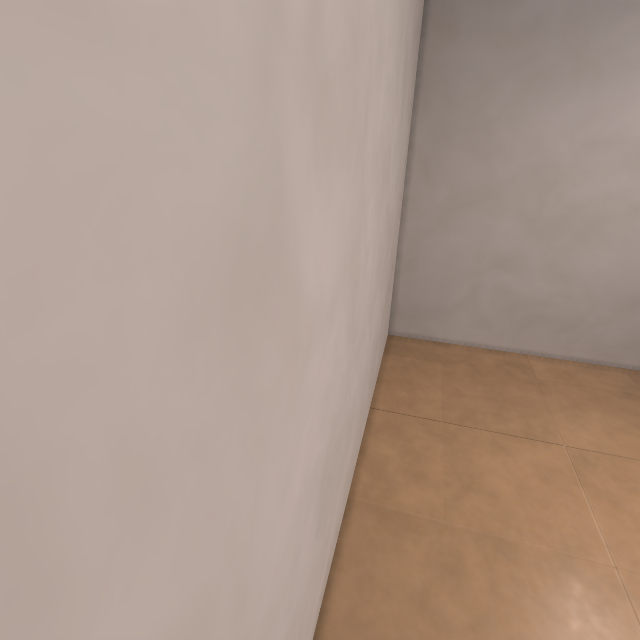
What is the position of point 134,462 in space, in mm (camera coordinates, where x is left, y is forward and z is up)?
(120, 229, -92)

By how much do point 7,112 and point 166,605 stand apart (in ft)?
1.137

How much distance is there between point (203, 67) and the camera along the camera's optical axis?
0.243 m

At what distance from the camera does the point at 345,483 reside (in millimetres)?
1387

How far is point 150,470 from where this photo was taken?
0.807 feet

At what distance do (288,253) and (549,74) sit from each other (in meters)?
2.259

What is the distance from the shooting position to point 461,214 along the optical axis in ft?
7.515

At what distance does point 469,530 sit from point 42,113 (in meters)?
1.718

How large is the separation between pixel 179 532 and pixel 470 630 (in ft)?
4.273

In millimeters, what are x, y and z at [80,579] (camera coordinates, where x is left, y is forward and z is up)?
(135, 200, -147)

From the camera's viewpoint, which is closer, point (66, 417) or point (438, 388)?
point (66, 417)

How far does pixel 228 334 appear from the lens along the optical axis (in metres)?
0.326

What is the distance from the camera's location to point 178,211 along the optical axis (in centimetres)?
23.8

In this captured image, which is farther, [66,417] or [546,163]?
[546,163]

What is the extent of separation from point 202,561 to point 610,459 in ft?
6.948

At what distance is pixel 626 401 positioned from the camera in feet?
6.943

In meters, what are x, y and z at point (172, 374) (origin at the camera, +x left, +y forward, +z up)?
(0.106, 0.255, -0.039)

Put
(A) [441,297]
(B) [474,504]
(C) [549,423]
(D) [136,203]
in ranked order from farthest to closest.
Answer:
(A) [441,297] → (C) [549,423] → (B) [474,504] → (D) [136,203]

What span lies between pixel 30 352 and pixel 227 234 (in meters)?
0.176

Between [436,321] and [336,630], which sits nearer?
[336,630]

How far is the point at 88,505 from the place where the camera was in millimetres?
199

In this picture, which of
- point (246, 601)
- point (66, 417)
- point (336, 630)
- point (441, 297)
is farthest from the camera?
point (441, 297)

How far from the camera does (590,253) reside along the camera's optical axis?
218.3 centimetres
